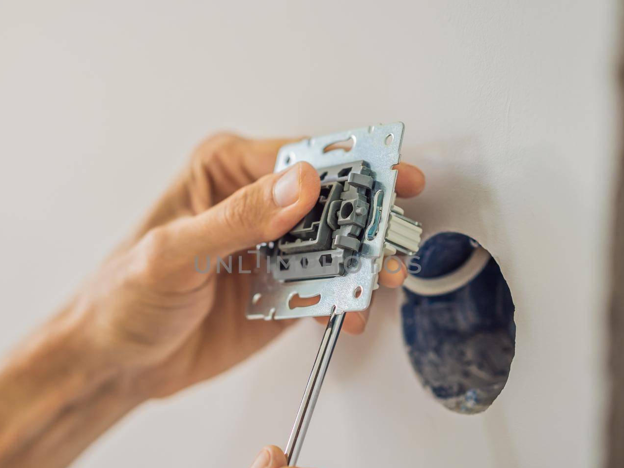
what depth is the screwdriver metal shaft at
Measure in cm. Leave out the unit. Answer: 21.3
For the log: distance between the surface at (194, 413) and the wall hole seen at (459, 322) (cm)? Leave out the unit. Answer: 13.9
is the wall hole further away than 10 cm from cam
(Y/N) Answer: Y
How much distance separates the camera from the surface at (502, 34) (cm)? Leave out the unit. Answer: 21.8
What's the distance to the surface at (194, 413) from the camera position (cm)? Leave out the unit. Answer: 33.1
